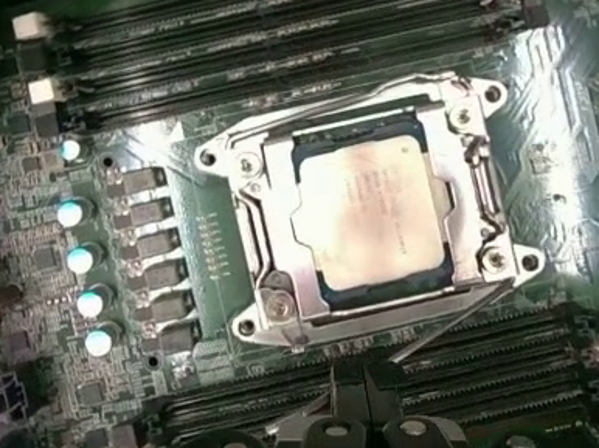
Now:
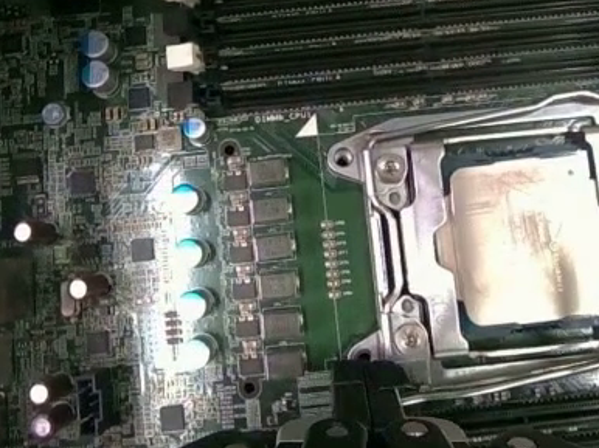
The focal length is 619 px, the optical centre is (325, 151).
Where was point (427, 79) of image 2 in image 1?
[276, 78]
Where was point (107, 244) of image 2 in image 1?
[13, 257]
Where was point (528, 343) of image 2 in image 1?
[380, 299]
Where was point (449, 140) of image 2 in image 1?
[298, 132]
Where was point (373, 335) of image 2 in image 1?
[251, 307]
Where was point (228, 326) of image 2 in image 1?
[128, 313]
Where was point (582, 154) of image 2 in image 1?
[415, 131]
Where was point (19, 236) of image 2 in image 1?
out of view
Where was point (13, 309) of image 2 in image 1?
out of view
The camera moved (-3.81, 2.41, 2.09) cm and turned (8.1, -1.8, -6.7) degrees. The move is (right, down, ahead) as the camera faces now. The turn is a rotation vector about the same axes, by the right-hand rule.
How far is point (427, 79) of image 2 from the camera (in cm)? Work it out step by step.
Same point in image 1: (276, 78)
Lens distortion: small
Without the rotation = (276, 78) rotated by (-8.1, 1.8, 6.7) degrees = (299, 162)
Disparity in x = 299 − 427 = -128 px
Pixels from centre = 299 − 325 = -26 px
Depth = (focal length × move right − pixels from centre × move ahead) ÷ disparity = (619 × (-3.81) − (-26) × 2.09) ÷ (-128) = (-2358.39 − (-54.34)) ÷ (-128) = -2304.05 ÷ (-128) = 18.0 cm
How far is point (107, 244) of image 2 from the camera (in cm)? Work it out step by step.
Same point in image 1: (13, 257)
Lens distortion: small
Without the rotation = (13, 257) rotated by (-8.1, 1.8, 6.7) degrees = (12, 310)
Disparity in x = 12 − 107 = -95 px
Pixels from centre = 12 − 325 = -313 px
Depth = (focal length × move right − pixels from centre × move ahead) ÷ disparity = (619 × (-3.81) − (-313) × 2.09) ÷ (-95) = (-2358.39 − (-654.17)) ÷ (-95) = -1704.22 ÷ (-95) = 17.9 cm
